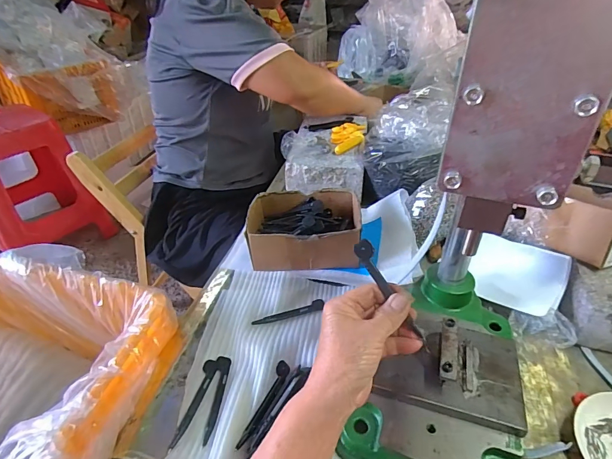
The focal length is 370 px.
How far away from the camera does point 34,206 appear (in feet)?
4.634

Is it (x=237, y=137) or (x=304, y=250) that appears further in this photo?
(x=237, y=137)

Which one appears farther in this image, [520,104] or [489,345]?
[489,345]

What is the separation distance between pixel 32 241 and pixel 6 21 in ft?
2.385

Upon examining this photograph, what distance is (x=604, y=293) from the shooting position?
0.433 metres

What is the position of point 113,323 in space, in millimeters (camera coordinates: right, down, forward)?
(-251, 123, 488)

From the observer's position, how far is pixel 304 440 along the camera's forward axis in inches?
10.36

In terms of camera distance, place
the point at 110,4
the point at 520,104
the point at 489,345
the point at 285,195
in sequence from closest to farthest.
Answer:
the point at 520,104, the point at 489,345, the point at 285,195, the point at 110,4

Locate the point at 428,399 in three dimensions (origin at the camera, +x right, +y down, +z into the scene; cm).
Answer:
(11.4, 15.7, 34.5)

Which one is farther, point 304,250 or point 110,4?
point 110,4

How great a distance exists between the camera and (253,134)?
837 mm

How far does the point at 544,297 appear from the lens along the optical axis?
1.501 feet

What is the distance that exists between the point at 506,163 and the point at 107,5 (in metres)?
2.718

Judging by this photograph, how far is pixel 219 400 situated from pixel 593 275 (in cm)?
46.3

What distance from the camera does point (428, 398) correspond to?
346mm

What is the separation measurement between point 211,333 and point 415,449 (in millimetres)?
261

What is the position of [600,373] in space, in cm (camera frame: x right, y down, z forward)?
(32.8, 16.1, 41.7)

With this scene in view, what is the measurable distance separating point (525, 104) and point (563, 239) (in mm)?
354

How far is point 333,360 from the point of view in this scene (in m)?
0.283

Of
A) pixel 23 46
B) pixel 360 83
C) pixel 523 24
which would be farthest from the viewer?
pixel 23 46

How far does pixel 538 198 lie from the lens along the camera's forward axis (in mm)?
235

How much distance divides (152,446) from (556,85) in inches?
16.79

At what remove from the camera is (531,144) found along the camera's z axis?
22.1 cm
